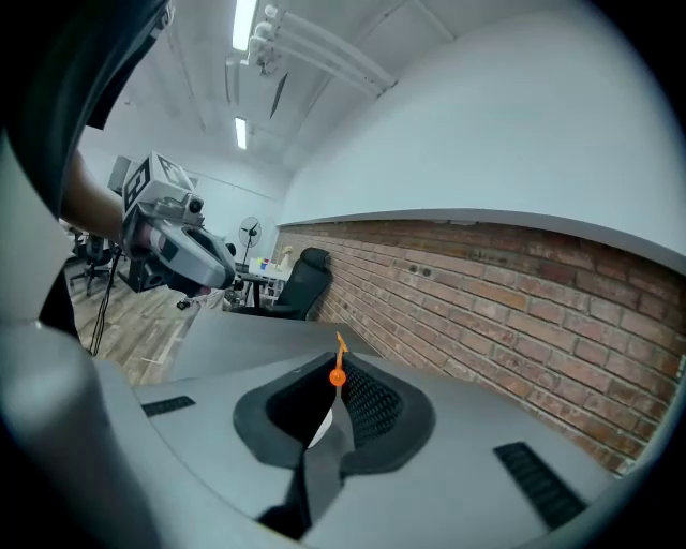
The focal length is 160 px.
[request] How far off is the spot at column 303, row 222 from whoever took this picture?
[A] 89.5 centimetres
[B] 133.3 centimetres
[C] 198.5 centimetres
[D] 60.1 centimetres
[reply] [C]
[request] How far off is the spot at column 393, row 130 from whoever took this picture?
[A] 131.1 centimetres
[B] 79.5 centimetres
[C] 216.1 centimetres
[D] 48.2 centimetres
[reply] [B]
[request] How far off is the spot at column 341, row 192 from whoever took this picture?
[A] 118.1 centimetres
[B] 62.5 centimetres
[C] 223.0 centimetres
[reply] [A]
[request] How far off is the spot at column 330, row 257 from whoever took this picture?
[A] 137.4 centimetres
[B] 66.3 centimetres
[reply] [A]
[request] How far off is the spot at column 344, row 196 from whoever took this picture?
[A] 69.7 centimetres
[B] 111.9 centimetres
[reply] [B]
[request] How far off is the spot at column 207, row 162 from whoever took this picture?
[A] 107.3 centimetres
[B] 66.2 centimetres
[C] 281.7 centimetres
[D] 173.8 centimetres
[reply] [C]
